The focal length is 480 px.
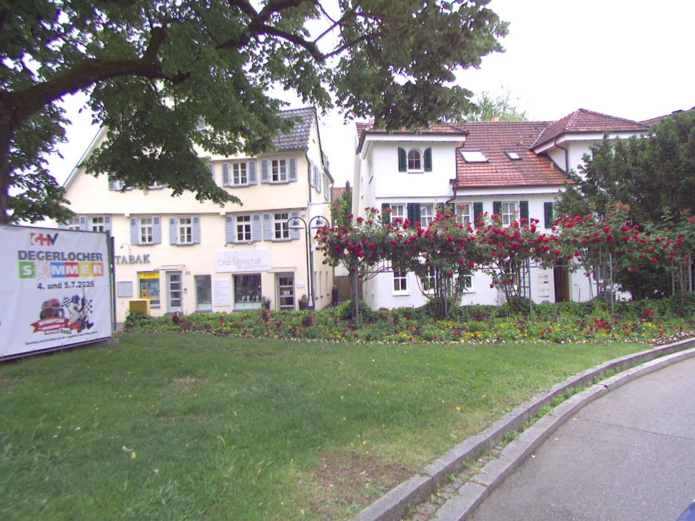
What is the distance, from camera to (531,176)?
73.4 ft

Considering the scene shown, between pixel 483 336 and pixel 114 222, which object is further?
pixel 114 222

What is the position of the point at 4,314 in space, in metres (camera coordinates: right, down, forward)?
(-4.71, 0.72, 6.33)

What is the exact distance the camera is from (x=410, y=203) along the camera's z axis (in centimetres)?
2130

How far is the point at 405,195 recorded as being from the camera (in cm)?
2128

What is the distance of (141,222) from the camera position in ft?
74.1

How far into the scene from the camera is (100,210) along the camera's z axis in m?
22.5

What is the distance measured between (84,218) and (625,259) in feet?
73.6

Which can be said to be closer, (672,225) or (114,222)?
(672,225)

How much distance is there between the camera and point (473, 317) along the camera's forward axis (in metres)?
10.5

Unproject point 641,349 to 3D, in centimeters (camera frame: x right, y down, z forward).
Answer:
(503, 146, 838)

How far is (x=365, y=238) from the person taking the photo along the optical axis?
1149cm

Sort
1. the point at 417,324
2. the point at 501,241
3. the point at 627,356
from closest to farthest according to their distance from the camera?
the point at 627,356, the point at 417,324, the point at 501,241

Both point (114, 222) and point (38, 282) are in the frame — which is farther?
point (114, 222)

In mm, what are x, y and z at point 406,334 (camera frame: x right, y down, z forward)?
(1112, 1363, 9190)

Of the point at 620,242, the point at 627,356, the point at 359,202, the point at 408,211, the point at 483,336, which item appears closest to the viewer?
the point at 627,356

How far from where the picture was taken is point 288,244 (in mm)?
21650

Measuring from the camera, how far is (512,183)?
22413mm

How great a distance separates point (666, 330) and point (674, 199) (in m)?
5.52

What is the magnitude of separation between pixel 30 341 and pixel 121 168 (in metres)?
6.12

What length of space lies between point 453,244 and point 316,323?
3.85 meters

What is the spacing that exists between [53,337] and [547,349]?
778cm

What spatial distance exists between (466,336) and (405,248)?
11.7ft
